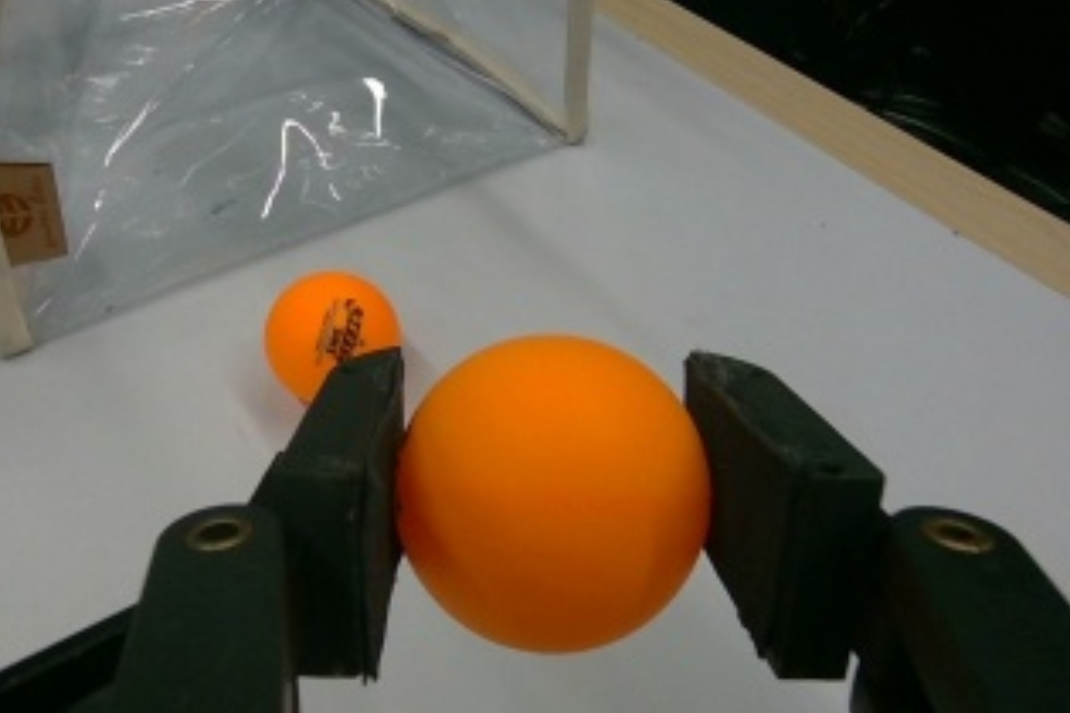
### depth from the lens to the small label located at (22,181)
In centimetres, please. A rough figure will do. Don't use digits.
twenty-two centimetres

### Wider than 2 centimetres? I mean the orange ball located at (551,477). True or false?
true

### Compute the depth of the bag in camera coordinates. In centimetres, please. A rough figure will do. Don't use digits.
thirty-two centimetres

